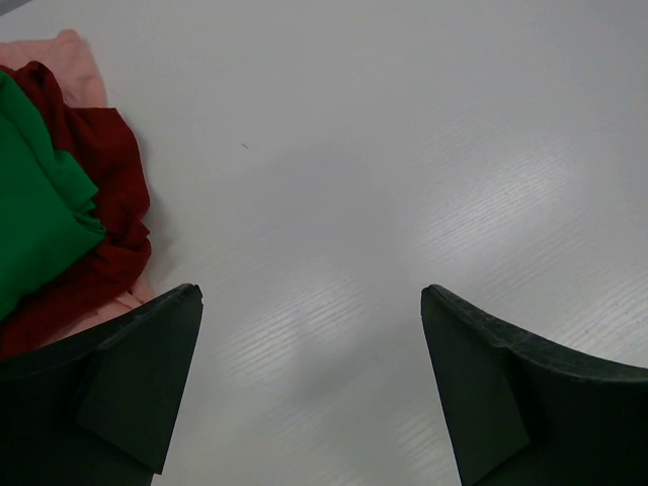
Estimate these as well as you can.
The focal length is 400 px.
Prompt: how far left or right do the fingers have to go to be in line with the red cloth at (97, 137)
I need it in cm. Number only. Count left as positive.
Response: +17.9

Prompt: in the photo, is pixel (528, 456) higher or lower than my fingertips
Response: Lower.

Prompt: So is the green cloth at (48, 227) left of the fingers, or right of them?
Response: left

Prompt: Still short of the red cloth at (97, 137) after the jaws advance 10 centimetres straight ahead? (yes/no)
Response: Yes.

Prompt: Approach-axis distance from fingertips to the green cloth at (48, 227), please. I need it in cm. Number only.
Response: 8.1

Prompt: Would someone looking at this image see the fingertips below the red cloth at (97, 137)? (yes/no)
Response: Yes.

